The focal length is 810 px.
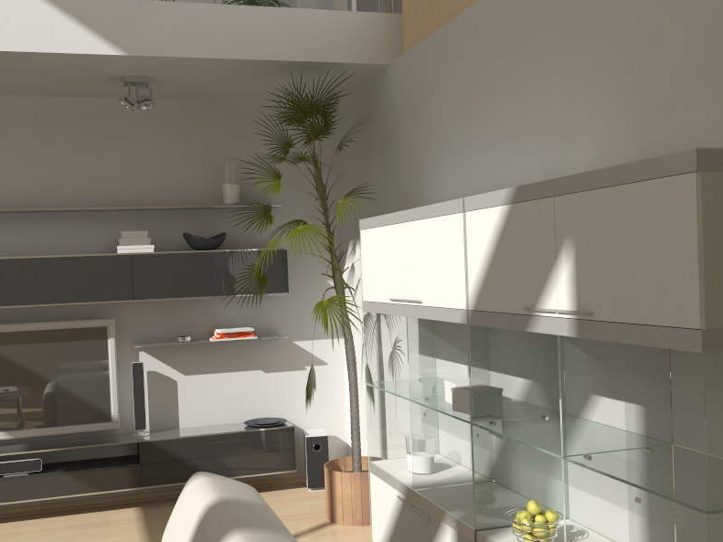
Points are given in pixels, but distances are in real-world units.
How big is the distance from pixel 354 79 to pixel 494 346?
2609 millimetres

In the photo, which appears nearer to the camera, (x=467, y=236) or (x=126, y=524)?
(x=467, y=236)

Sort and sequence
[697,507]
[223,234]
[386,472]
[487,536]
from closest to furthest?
[697,507], [487,536], [386,472], [223,234]

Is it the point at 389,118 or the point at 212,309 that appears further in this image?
the point at 212,309

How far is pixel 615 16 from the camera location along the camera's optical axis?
9.22 feet

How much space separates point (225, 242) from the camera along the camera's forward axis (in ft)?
18.3

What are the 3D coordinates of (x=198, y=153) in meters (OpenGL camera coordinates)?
(-1.12, 0.81, -5.54)

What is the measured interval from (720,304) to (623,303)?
30 centimetres

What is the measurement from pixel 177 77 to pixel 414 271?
2224 mm

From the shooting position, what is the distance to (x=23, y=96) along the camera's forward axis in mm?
5161

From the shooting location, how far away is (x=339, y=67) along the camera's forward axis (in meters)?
4.83

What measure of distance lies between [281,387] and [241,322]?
543mm

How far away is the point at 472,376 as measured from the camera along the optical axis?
3.05 m

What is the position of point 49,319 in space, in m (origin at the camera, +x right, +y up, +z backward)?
(-2.04, -0.32, -5.21)

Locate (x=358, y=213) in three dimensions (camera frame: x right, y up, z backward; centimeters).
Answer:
(-2, 39, -544)

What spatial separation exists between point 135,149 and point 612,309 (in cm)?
397

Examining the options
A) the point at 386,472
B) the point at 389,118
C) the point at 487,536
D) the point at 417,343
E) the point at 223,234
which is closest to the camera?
the point at 487,536

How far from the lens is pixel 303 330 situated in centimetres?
577

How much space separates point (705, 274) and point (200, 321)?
4.11 meters

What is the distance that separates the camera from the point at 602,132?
2.90 meters

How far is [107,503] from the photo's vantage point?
5.30m

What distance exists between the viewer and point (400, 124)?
184 inches

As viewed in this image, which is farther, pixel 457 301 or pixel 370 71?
pixel 370 71
